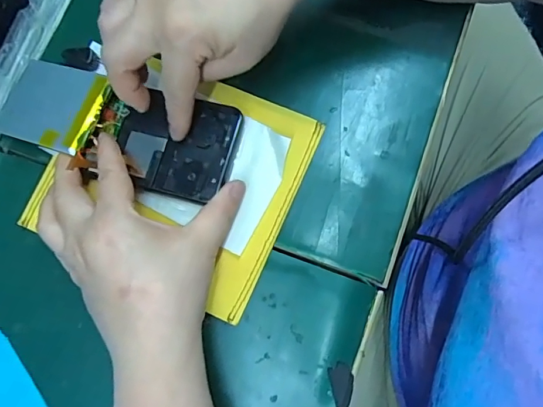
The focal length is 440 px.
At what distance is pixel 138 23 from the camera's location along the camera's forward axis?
25.3 cm

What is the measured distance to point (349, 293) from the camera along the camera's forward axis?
0.295 metres

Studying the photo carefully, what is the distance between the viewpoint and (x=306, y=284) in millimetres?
299

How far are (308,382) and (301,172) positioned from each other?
13.9cm

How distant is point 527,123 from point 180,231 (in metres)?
0.416

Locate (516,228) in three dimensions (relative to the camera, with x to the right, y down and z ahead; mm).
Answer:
(140, 14, 253)

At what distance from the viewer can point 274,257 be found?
30.5 cm

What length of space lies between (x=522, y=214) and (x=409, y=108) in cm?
11.1

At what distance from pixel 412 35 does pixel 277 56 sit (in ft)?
0.343

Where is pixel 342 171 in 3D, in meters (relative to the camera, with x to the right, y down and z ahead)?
(0.050, -0.023, 0.313)

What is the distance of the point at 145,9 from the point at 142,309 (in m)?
0.167

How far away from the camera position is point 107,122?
0.313 metres

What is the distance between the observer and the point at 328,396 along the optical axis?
11.13 inches

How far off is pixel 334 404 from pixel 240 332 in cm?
7.5

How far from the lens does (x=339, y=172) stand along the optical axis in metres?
0.313

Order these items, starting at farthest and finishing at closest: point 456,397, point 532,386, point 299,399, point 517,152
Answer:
point 517,152 → point 299,399 → point 456,397 → point 532,386

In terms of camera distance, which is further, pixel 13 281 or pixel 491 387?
pixel 13 281

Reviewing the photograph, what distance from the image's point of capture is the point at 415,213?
53.9 cm

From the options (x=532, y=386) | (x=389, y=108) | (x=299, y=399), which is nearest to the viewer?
(x=532, y=386)

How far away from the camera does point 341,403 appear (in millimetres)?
285

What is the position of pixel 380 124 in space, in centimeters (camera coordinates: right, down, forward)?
(7.9, -5.7, 32.1)

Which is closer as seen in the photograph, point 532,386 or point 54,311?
point 532,386

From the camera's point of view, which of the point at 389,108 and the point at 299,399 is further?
the point at 389,108
